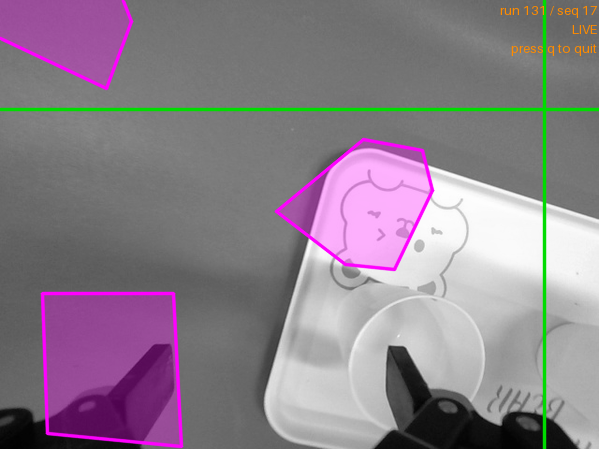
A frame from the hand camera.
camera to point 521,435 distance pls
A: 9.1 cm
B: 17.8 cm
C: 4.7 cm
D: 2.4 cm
A
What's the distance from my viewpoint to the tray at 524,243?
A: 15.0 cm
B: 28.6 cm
B
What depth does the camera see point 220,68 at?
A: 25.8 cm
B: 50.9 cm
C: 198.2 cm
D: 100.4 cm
A
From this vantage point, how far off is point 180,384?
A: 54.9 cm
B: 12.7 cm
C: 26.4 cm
C
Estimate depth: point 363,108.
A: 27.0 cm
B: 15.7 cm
A
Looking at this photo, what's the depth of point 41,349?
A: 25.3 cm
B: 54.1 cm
A
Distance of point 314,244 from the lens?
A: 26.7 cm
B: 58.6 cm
A
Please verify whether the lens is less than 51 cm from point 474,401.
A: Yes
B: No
A
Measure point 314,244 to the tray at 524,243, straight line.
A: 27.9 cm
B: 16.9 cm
B
